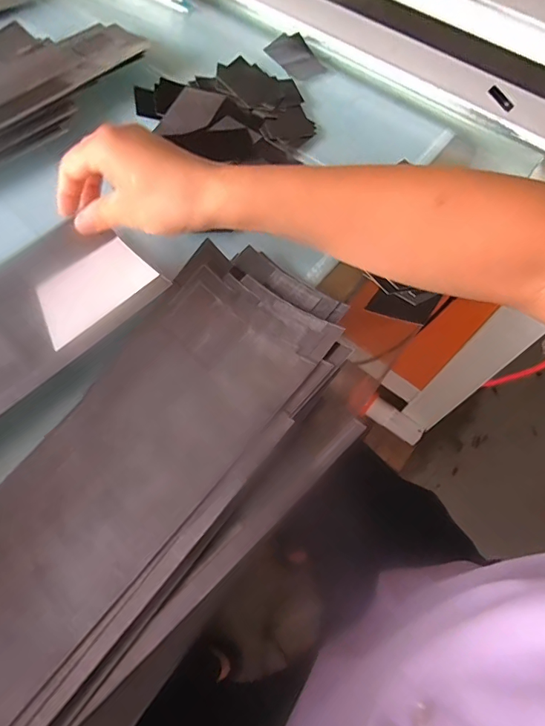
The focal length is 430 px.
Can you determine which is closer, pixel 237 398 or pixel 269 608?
pixel 237 398

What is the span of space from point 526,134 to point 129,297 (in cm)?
48.9

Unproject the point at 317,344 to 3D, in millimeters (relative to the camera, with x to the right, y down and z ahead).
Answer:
(34, -14, 329)

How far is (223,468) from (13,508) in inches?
5.12

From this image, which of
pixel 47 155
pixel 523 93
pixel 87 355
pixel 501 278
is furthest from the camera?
pixel 523 93

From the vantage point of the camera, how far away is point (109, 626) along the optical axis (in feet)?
0.784

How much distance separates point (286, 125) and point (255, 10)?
262mm

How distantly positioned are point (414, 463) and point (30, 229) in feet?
3.217

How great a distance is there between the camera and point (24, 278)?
32.4cm

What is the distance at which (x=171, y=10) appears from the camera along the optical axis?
60.3 cm

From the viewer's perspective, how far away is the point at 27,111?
447mm

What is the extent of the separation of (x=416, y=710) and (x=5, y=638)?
0.220 metres

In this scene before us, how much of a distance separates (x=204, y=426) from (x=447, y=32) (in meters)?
0.571

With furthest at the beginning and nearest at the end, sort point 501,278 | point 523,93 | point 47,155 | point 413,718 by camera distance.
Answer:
1. point 523,93
2. point 47,155
3. point 501,278
4. point 413,718

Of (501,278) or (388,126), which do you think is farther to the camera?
(388,126)

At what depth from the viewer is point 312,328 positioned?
0.342 meters

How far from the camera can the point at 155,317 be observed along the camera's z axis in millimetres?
329

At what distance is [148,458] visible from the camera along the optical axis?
0.285m

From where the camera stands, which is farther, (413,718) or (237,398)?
(237,398)

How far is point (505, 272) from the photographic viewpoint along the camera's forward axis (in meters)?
0.268

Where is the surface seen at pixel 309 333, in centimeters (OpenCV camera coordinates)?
(2.9, -2.3, 33.8)

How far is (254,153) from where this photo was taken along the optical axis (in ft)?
1.509

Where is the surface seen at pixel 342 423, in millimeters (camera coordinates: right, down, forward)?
(47, 41, 292)
